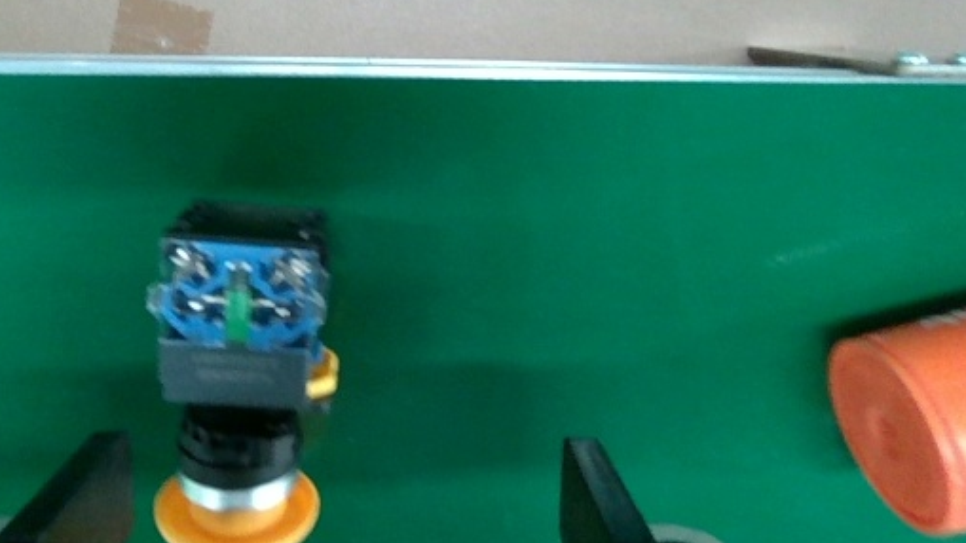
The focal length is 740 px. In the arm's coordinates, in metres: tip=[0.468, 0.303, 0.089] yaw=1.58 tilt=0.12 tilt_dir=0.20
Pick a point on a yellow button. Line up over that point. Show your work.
Yellow button: at (236, 384)
Where the gripper would land: (356, 401)
Offset right in the image ≈ -0.023 m
Offset up in the image ≈ 0.024 m
Image right, in the arm's axes = (cos(yaw), sin(yaw)) = (cos(1.58), sin(1.58)) = (-0.009, 1.000)
Image up, in the arm's axes = (-sin(yaw), cos(yaw)) = (-1.000, -0.009)
Move = offset right × image right + offset up × image up = -0.023 × (-0.009, 1.000) + 0.024 × (-1.000, -0.009) = (-0.024, -0.023) m
Goal = tip + move = (0.468, 0.303) + (-0.024, -0.023) = (0.444, 0.280) m
Distance to move = √((-0.024)² + (-0.023)²) = 0.033 m
Lined up already (within 0.02 m)? 0.033 ≥ 0.02, so no
